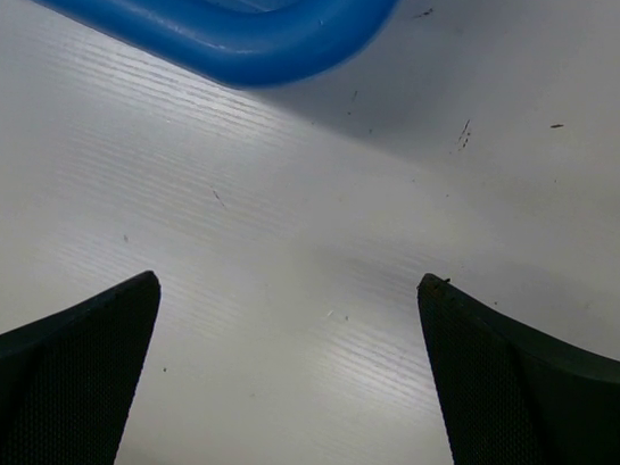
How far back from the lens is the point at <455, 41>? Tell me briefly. The range from the camera to the point at <455, 41> is 0.261 m.
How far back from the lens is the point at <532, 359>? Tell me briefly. The range from the camera to the point at <532, 359> is 0.079 m.
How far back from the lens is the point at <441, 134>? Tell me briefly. The range from the camera to the point at <441, 134> is 0.271 m.
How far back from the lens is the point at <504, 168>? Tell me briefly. The range from the camera to the point at <504, 168> is 0.271 m.
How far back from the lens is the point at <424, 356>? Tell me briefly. The range from the camera to the point at <424, 356> is 0.298 m.
